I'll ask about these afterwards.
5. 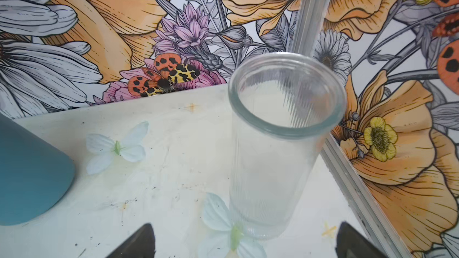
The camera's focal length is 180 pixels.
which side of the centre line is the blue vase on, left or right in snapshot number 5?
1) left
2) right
1
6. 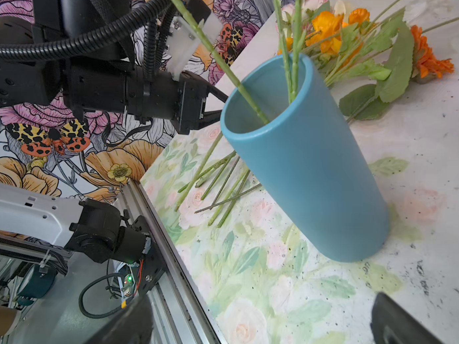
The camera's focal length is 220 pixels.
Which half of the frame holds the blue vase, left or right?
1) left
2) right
2
